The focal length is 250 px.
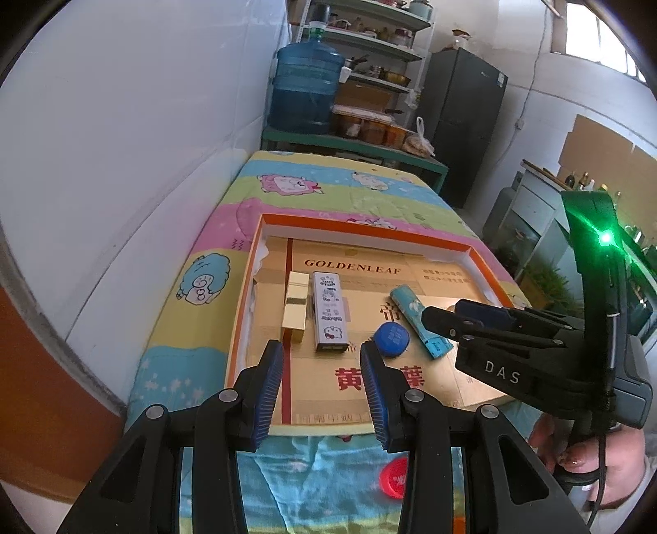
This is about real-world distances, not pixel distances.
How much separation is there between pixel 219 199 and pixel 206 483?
0.413 meters

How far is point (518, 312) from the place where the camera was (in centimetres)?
15.6

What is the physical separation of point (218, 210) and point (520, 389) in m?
0.390

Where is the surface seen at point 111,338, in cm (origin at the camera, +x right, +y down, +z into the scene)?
(-14.0, 3.8, 12.1)

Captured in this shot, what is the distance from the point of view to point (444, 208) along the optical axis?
1.753 ft

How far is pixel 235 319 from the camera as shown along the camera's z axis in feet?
0.550

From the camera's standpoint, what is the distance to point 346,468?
0.430 ft

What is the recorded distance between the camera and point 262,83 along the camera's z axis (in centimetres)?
57.5

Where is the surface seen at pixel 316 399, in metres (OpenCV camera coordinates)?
(-0.005, 0.084, 0.168)

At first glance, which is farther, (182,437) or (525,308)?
(525,308)

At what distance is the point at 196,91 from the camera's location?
0.625ft

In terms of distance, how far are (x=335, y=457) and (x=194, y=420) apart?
0.110 metres

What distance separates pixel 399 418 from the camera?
7.0 centimetres

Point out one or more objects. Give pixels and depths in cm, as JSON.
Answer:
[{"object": "red cap", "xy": [395, 478], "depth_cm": 12.1}, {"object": "blue cap", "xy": [391, 338], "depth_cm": 20.2}, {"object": "white case", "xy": [329, 311], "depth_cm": 21.2}, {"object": "gold box", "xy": [296, 306], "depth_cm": 20.2}]

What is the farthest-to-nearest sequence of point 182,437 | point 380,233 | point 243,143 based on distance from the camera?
1. point 243,143
2. point 380,233
3. point 182,437

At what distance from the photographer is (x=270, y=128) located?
85.7cm

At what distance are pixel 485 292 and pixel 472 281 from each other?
0.089 ft

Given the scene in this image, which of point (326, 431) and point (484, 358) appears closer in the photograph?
point (484, 358)
